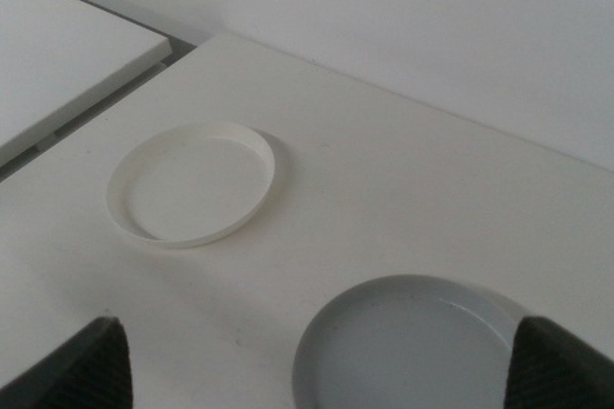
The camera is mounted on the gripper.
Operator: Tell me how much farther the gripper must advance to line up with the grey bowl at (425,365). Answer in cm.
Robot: About 32.5 cm, forward only.
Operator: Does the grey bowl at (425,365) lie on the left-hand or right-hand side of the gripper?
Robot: Right for the grey bowl at (425,365).
